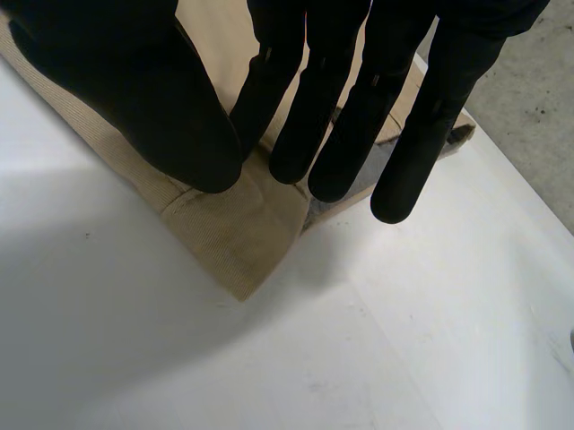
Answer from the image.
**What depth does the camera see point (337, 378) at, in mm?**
132 mm

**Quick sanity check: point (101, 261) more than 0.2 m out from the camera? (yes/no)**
No

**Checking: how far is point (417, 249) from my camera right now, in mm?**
220 mm

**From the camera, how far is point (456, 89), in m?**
0.109 m

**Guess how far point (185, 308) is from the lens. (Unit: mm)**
114 mm

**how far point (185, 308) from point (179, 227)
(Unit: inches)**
1.2 in

